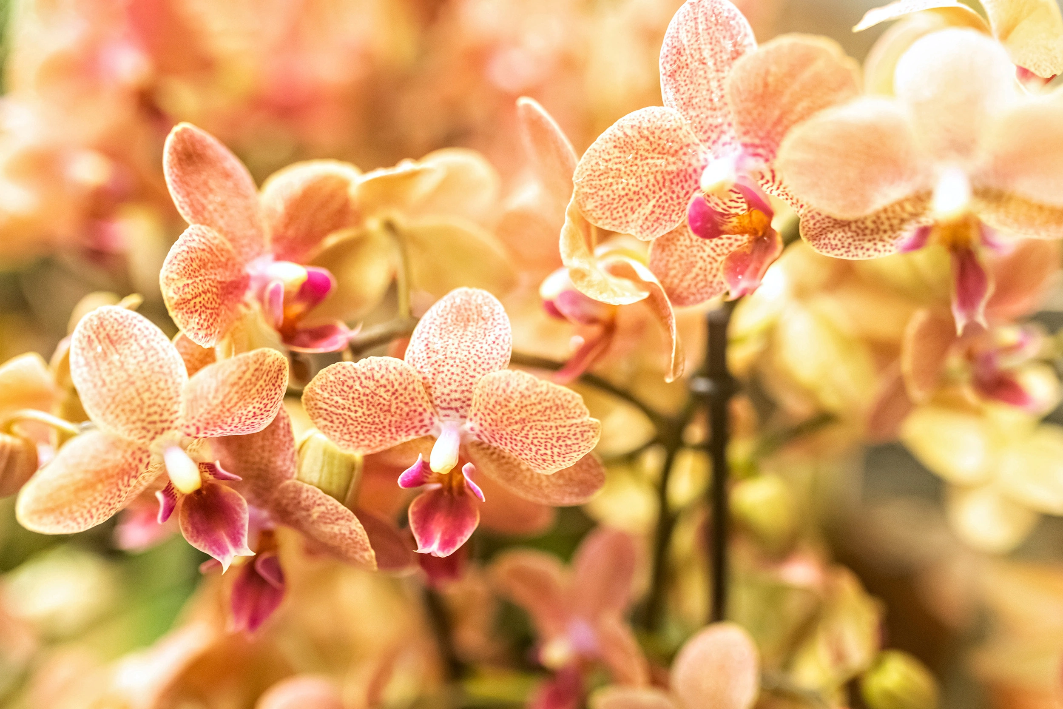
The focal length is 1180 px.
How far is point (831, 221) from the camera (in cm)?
25.0
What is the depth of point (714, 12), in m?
0.250
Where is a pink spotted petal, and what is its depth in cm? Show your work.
Location: (213, 188)
Endpoints: (172, 130), (258, 254)
Apparent span = √((258 - 172)² + (254 - 130)²) = 151 px
Actual span ≈ 3.4 cm
Depth = focal length × actual span / apparent span = 1180 × 3.4 / 151 = 26.6 cm
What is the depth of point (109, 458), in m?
0.246
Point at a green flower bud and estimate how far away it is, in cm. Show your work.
Location: (328, 465)
Endpoints: (300, 442), (355, 489)
Apparent span = √((355 - 300)² + (489 - 442)²) = 72 px
Actual span ≈ 1.6 cm
Depth = focal length × actual span / apparent span = 1180 × 1.6 / 72 = 26.2 cm
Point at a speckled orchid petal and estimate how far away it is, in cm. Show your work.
Location: (853, 158)
Endpoints: (778, 170), (917, 149)
Apparent span = √((917 - 778)² + (170 - 149)²) = 141 px
Actual span ≈ 2.8 cm
Depth = focal length × actual span / apparent span = 1180 × 2.8 / 141 = 23.4 cm
